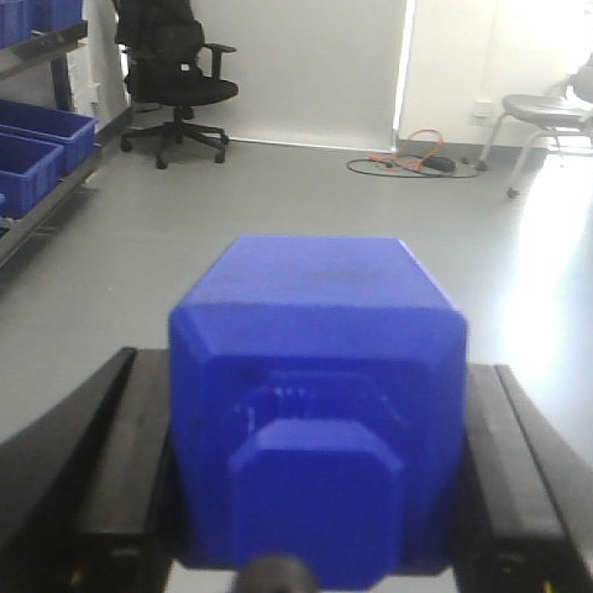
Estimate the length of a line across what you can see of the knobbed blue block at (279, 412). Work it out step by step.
Real size ≈ 4.0 cm
Edges: (172, 411), (462, 415)
Apparent size = √((462 − 172)² + (415 − 411)²) = 290 px
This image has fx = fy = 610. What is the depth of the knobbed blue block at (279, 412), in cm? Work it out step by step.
Depth = focal length × real size / apparent size = 610 × 4.0 / 290 = 8.4 cm
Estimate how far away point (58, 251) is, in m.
2.300
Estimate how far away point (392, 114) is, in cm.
345.5
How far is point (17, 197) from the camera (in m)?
2.017
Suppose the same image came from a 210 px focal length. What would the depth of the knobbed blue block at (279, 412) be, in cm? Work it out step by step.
Depth = focal length × real size / apparent size = 210 × 4.0 / 290 = 2.9 cm
